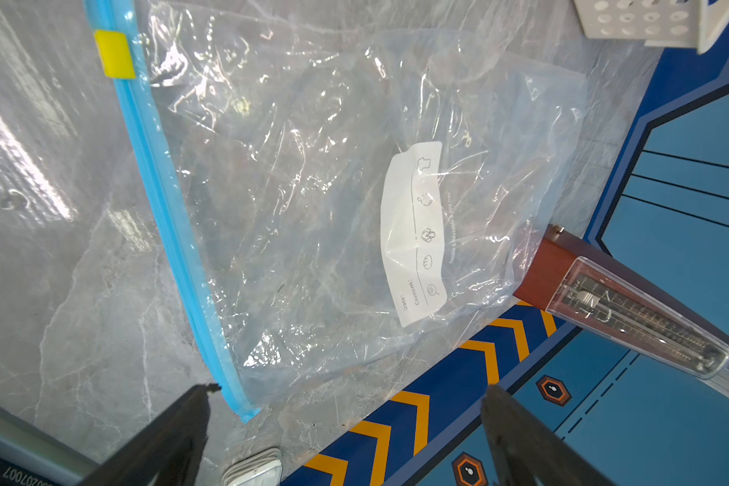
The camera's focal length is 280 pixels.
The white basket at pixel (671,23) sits thirty-two centimetres from the gripper's fingertips.
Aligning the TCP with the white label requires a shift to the right.
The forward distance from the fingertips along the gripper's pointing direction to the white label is fourteen centimetres.
